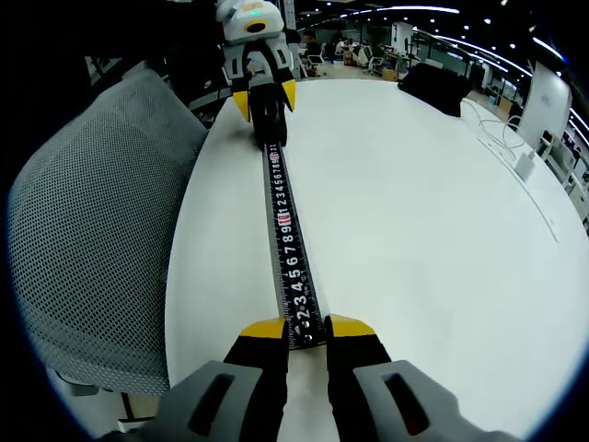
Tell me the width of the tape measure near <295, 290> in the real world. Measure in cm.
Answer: About 2.7 centimeters, judging by the image.
